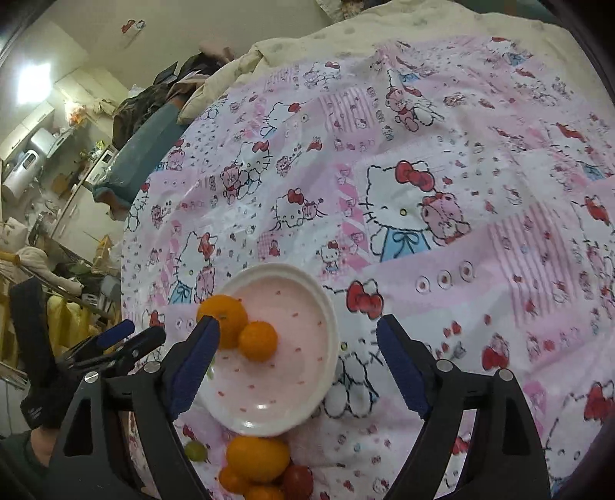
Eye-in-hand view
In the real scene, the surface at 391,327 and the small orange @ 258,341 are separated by 6.5 inches, point to point.
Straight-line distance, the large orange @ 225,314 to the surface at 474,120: 15.5 inches.
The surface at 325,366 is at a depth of 7.9 inches.
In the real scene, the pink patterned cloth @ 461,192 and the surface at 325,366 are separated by 8.7 inches, point to point.
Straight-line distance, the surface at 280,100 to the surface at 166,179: 12.5 inches.
